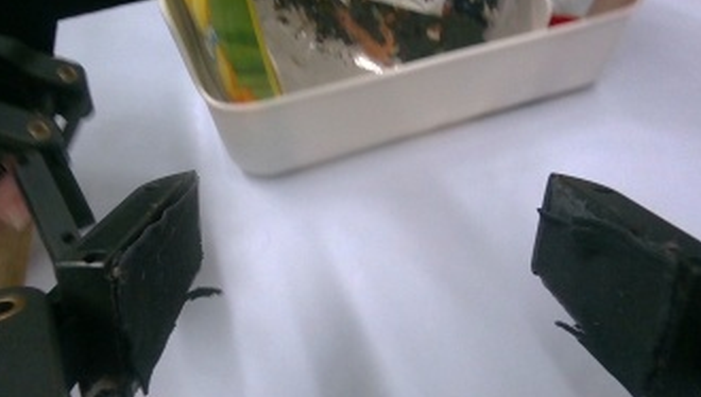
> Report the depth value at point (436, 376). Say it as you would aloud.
sixteen centimetres
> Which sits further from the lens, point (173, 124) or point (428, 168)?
point (173, 124)
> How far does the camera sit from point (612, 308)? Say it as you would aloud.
eight centimetres
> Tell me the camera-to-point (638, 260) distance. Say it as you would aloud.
seven centimetres
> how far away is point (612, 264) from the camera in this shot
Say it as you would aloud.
eight centimetres
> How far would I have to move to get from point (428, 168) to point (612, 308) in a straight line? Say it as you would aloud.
fifteen centimetres
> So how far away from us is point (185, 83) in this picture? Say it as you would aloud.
thirty centimetres
